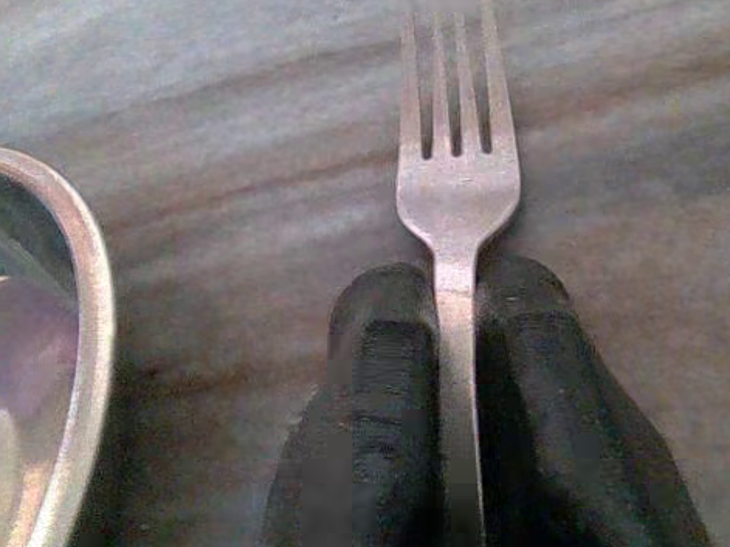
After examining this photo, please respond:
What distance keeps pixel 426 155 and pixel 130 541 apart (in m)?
0.083

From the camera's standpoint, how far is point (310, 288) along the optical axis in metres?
0.114

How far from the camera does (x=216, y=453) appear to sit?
0.340 ft

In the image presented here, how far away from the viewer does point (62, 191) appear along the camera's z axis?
0.369 feet

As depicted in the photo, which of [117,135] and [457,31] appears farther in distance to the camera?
[117,135]

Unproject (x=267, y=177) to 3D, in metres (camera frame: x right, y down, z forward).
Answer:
(-0.021, -0.020, 0.134)

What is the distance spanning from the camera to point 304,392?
103 mm

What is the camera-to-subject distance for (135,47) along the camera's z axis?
0.598 feet

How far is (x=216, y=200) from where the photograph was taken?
135mm

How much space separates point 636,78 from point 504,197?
3.5 cm

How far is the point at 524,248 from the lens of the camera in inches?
4.12

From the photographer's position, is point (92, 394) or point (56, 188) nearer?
point (92, 394)

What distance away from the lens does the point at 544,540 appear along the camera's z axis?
0.061m

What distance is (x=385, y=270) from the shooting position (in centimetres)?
10.5

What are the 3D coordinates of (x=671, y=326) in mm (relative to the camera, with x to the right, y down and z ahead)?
(44, 8, 88)

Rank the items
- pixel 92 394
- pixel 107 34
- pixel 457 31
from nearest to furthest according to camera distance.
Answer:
1. pixel 92 394
2. pixel 457 31
3. pixel 107 34

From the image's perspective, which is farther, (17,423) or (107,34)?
(107,34)

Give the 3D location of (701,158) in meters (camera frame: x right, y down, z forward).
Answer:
(0.056, -0.019, 0.101)

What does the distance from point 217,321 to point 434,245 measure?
4.2 centimetres

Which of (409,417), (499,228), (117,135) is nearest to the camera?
(409,417)

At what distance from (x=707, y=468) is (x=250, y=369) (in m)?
0.071

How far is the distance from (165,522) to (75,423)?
0.091 ft
